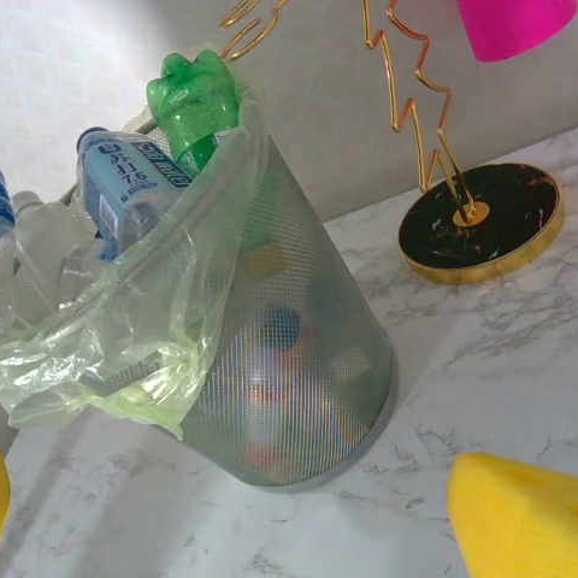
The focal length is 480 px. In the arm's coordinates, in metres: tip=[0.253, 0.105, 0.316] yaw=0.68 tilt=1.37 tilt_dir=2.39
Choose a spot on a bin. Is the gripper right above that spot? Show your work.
Bin: pixel (322, 361)
Where the gripper would land: below the picture
Offset right in the picture ≈ -0.042 m
Offset up in the picture ≈ 0.184 m
Picture right, in the arm's axes = (cos(yaw), sin(yaw)) = (cos(0.68), sin(0.68)) = (0.778, 0.629)
Picture up, in the arm's axes = (-sin(yaw), cos(yaw)) = (-0.629, 0.778)
Move = offset right * picture right + offset up * picture up = -0.042 * (0.778, 0.629) + 0.184 * (-0.629, 0.778) = (-0.148, 0.117) m
Goal = tip + move = (0.253, 0.105) + (-0.148, 0.117) = (0.105, 0.222) m
Distance to move = sqrt((-0.148)^2 + 0.117^2) = 0.189 m
Lined up (within 0.02 m)? 0.189 >= 0.02, so no
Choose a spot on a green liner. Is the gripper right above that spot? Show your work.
Green liner: pixel (118, 337)
Where the gripper would land: below the picture
Offset right in the picture ≈ -0.104 m
Offset up in the picture ≈ 0.137 m
Picture right, in the arm's axes = (cos(yaw), sin(yaw)) = (cos(0.68), sin(0.68)) = (0.778, 0.629)
Picture up, in the arm's axes = (-sin(yaw), cos(yaw)) = (-0.629, 0.778)
Move = offset right * picture right + offset up * picture up = -0.104 * (0.778, 0.629) + 0.137 * (-0.629, 0.778) = (-0.167, 0.041) m
Goal = tip + move = (0.253, 0.105) + (-0.167, 0.041) = (0.086, 0.146) m
Distance to move = sqrt((-0.167)^2 + 0.041^2) = 0.172 m
Lined up (within 0.02 m)? 0.172 >= 0.02, so no
